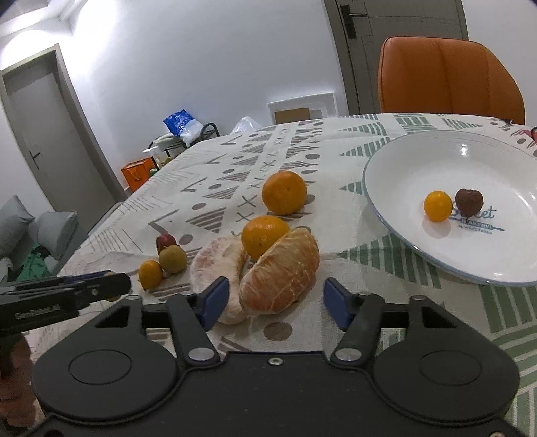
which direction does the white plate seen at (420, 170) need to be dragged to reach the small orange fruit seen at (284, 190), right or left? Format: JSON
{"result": "left"}

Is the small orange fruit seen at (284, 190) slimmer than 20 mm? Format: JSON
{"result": false}

